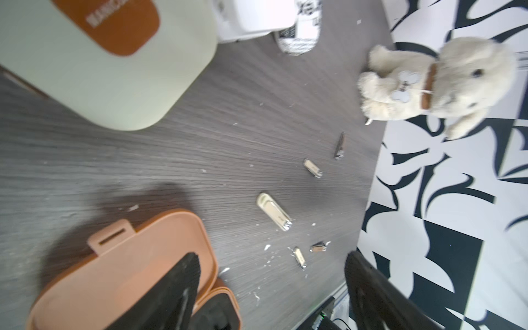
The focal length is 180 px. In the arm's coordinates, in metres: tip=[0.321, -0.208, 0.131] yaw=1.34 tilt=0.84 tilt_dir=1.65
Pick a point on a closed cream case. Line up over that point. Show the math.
Closed cream case: at (114, 85)
Where the gripper would land: (179, 196)
Error right in the image ≈ -0.037 m
Error up in the image ≈ 0.085 m
Image right, in the arm's axes = (cos(yaw), sin(yaw)) = (cos(1.34), sin(1.34)) = (0.229, 0.973)
Image up, in the arm's axes = (-sin(yaw), cos(yaw)) = (-0.973, 0.229)
Move = error right · image right + error up · image up = -0.037 · (0.229, 0.973) + 0.085 · (-0.973, 0.229) = (-0.091, -0.017) m
New position = tip + move = (0.321, -0.208) + (-0.091, -0.017) = (0.230, -0.225) m
Distance to move = √((-0.091)² + (-0.017)²) = 0.093 m
Already lined up (within 0.02 m)? 0.093 ≥ 0.02, so no
